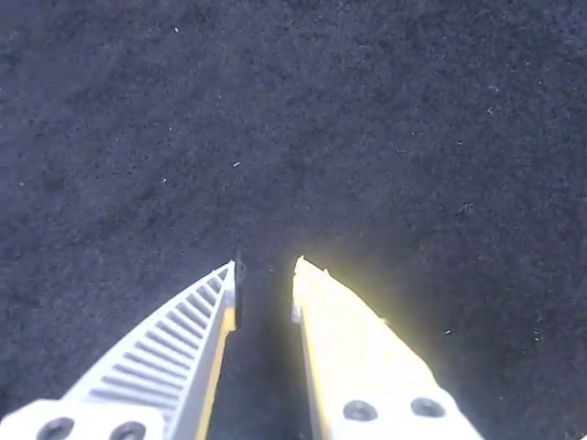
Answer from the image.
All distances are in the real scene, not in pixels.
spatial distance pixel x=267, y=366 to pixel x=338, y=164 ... 7.7cm
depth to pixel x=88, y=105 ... 14.9cm
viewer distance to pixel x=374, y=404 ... 7.6cm
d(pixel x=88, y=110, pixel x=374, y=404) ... 13.3cm
